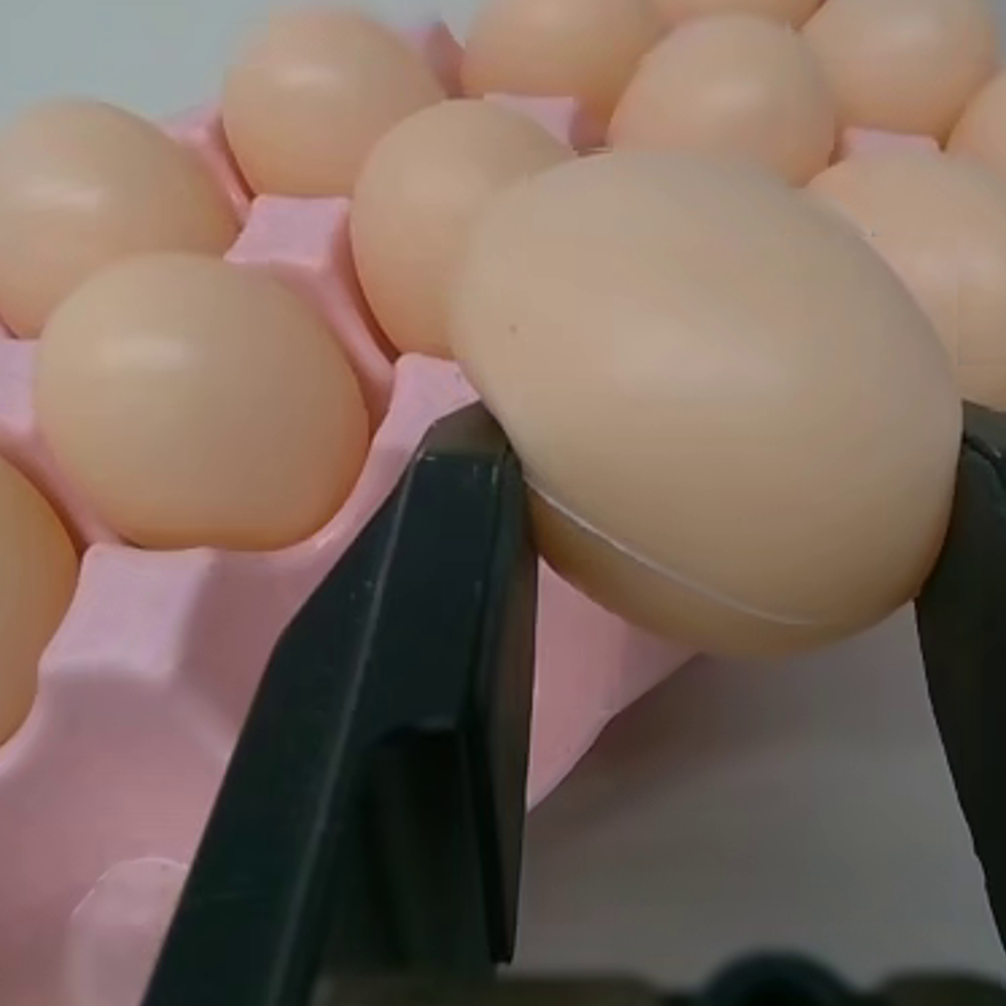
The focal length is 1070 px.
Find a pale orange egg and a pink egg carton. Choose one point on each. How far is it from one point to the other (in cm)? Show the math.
Pale orange egg: pixel (698, 361), depth ≈ 8.1 cm
Pink egg carton: pixel (73, 824), depth ≈ 12.5 cm
Difference across the image ≈ 8.9 cm
Depth difference = 12.5 - 8.1 = 4.4 cm
Total distance = √(difference across the image² + depth difference²) = √(8.9² + 4.4²) = 9.9 cm
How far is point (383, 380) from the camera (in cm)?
15.8
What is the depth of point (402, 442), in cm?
13.8
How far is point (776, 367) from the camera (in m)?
0.080
